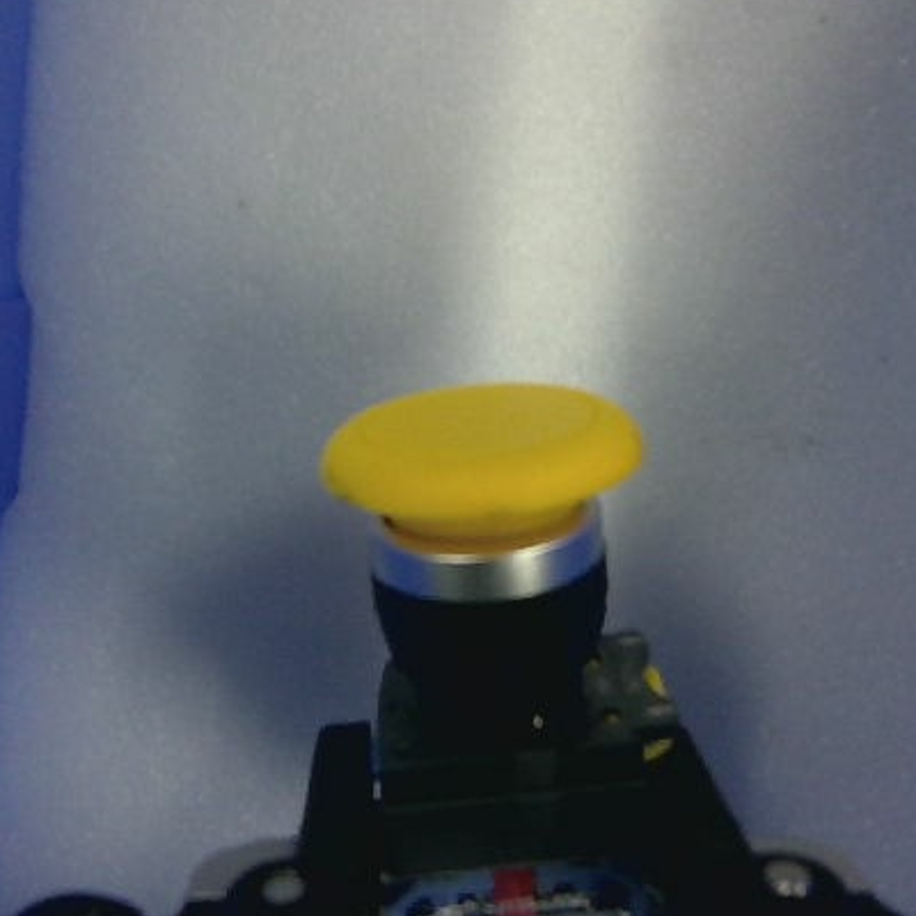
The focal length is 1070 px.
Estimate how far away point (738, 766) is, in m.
0.177
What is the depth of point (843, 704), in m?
0.175
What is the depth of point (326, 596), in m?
0.175
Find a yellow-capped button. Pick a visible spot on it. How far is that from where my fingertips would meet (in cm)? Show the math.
Where the fingertips would meet: pixel (504, 791), depth ≈ 16.0 cm
Yellow-capped button: pixel (475, 463), depth ≈ 13.0 cm
Ahead = object depth - fingertip depth = 13.0 - 16.0 = -3.0 cm
Right of the fingertips ≈ -0.6 cm
Down from the fingertips ≈ -5.1 cm
Total distance = √(ahead² + right² + down²) = √((-3.0)² + (-0.6)² + (-5.1)²) = 5.9 cm
